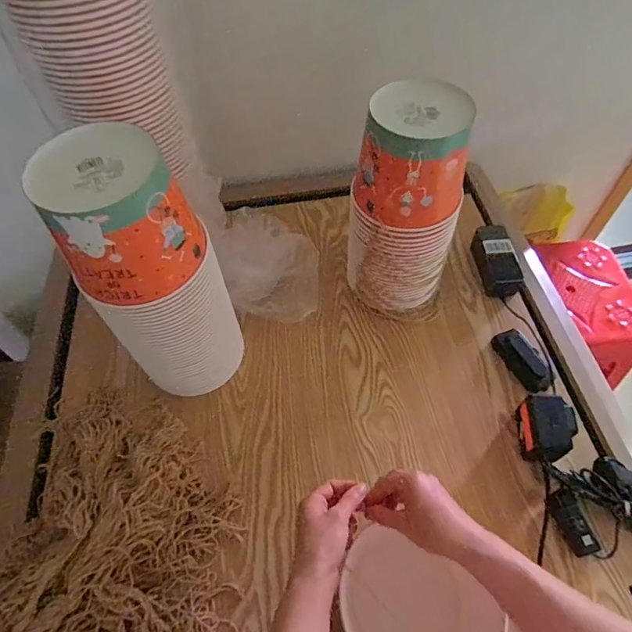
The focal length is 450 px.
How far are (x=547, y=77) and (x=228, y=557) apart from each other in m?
1.661

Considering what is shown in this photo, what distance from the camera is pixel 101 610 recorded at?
524 mm

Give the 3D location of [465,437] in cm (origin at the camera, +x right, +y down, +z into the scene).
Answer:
(22.2, 18.0, 66.3)

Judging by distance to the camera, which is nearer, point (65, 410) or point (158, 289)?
point (158, 289)

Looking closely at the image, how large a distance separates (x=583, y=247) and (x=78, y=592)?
1175 millimetres

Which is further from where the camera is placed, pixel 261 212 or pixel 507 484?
pixel 261 212

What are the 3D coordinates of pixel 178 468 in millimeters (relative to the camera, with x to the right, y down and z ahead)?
(-191, 211, 621)

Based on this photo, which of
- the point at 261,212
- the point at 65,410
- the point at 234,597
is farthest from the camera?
the point at 261,212

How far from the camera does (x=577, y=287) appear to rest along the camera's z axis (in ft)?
3.324

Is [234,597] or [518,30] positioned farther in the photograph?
[518,30]

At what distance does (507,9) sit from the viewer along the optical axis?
1.440 meters

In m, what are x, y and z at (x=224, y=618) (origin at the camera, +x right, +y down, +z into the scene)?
(-0.112, 0.370, 0.548)

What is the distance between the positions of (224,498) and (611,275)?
3.131ft

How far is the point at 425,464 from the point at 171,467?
358 mm

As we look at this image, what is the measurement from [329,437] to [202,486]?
0.193 meters

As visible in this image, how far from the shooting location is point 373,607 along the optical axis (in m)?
0.529

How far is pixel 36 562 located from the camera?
0.547 m

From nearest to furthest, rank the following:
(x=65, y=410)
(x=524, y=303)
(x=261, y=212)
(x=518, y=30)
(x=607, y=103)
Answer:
1. (x=65, y=410)
2. (x=524, y=303)
3. (x=261, y=212)
4. (x=607, y=103)
5. (x=518, y=30)

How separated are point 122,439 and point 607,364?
3.403ft

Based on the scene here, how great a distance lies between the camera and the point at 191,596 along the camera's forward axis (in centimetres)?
55.2

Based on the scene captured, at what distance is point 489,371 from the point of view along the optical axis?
0.717 meters

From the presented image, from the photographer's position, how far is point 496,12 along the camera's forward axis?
1475 mm

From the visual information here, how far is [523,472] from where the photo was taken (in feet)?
2.056
